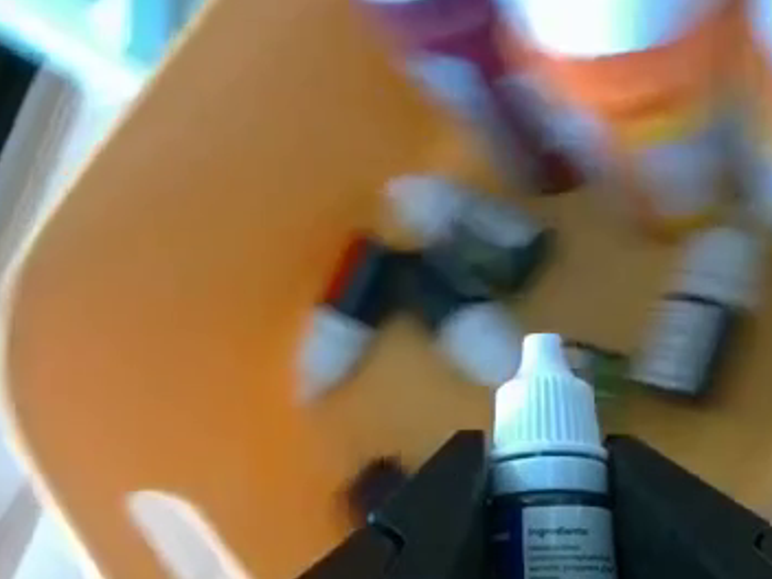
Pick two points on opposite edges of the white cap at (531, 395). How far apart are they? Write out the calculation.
True size: about 1.4 cm
Endpoints: (496, 395), (593, 395)
Size in the image = 593 - 496 = 97 px
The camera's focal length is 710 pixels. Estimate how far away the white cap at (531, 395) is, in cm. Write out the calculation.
Depth = focal length * true size / size in the image = 710 * 1.4 / 97 = 10.2 cm
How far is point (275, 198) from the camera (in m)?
0.178
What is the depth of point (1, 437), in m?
0.252
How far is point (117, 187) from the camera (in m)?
0.150
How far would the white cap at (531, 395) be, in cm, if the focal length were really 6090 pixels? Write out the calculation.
Depth = focal length * true size / size in the image = 6090 * 1.4 / 97 = 87.9 cm
